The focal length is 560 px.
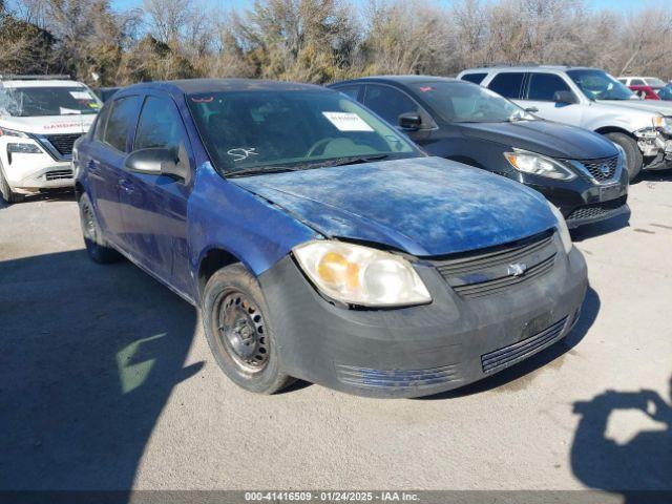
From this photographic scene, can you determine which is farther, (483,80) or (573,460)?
(483,80)

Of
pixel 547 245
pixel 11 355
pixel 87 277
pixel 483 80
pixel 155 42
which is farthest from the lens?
pixel 155 42

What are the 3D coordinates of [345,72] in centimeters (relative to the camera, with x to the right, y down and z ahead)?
(55, -991, 3092)

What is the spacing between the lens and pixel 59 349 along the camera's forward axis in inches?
144

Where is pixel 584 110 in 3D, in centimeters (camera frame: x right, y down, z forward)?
(387, -220, 870)

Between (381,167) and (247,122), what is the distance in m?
0.92

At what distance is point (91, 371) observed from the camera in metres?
3.36

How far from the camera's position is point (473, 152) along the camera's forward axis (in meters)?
5.73

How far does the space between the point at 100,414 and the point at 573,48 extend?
127ft

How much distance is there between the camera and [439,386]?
254 centimetres

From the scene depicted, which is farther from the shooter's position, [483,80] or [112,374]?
[483,80]

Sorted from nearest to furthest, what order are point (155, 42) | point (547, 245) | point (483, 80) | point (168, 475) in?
point (168, 475) → point (547, 245) → point (483, 80) → point (155, 42)

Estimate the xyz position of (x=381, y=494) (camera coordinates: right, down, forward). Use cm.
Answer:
(19, 102, 235)

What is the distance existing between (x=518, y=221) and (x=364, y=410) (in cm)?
127

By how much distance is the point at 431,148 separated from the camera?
19.6ft

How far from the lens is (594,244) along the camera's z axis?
5.66m

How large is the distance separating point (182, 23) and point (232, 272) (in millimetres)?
33441

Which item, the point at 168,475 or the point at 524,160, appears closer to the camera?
the point at 168,475

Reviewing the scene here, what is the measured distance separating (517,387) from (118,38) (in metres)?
29.5

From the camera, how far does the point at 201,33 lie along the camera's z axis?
32281mm

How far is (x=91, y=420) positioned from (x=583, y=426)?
8.14ft

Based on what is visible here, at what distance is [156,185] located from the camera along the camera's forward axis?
3570mm

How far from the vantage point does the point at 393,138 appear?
413 centimetres
